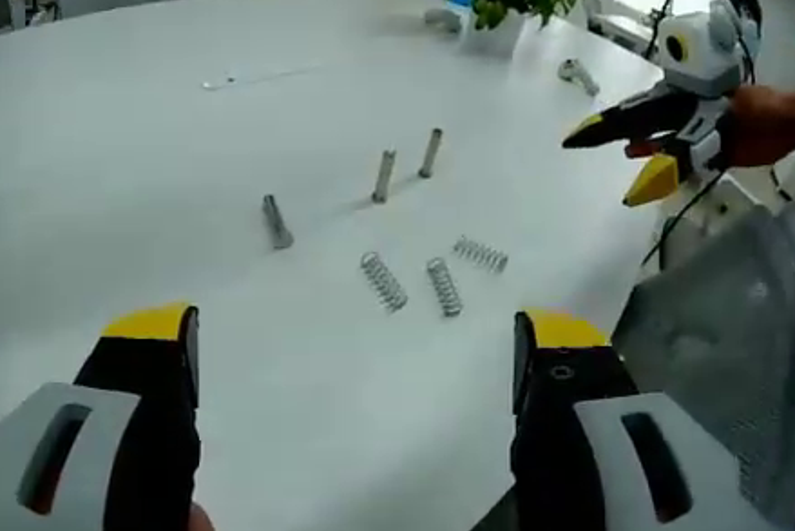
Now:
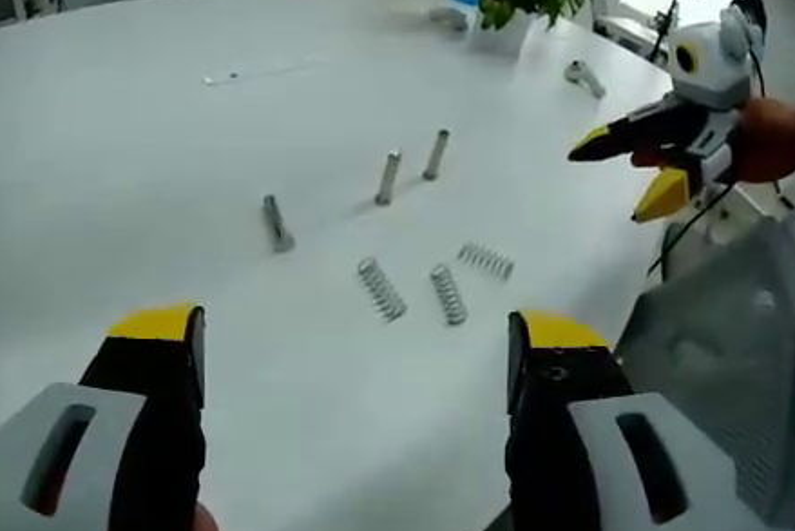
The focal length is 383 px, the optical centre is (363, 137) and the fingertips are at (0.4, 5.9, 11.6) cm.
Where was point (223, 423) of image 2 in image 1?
[215, 424]
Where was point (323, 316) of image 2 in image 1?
[324, 309]
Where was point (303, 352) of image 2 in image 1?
[305, 344]
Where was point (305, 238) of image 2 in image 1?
[303, 235]
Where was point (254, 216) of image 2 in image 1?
[253, 216]
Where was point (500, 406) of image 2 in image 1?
[505, 406]
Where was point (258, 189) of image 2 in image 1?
[256, 190]
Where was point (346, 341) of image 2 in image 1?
[346, 338]
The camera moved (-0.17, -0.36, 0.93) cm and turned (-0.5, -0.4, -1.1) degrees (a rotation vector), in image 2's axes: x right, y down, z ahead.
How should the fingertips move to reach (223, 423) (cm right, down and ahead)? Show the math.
In image 1: (215, 424)
Lens distortion: too large to triangulate
Depth by eye: about 17.2 cm
Right of the camera: about -8.4 cm
Down from the camera: about 17.2 cm
Offset = (right, down, depth) - fingertips = (-8.4, 17.2, 17.2) - (0.4, 5.9, 11.6) = (-8.8, 11.3, 5.6) cm
Is that point where the fingertips would close? no
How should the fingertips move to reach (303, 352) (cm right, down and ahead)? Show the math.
In image 1: (305, 344)
Lens distortion: too large to triangulate
Depth by eye: about 22.7 cm
Right of the camera: about -4.1 cm
Down from the camera: about 14.5 cm
Offset = (right, down, depth) - fingertips = (-4.1, 14.5, 22.7) - (0.4, 5.9, 11.6) = (-4.5, 8.6, 11.1) cm
Is that point where the fingertips would close? no
